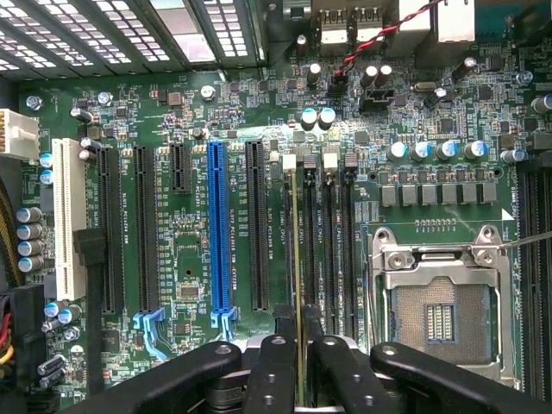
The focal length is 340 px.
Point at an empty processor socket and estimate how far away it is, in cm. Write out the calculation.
Pixel: (440, 310)
Edge pixels: (374, 307), (511, 304)
Size in pixels = sqrt((511 - 374)^2 + (307 - 304)^2) = 137 px
Physical size: about 7.3 cm
Distance from the camera = focal length * physical size / size in pixels = 340 * 7.3 / 137 = 18.1 cm
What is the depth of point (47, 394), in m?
0.190
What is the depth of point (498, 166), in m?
0.182
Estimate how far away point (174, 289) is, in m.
0.189
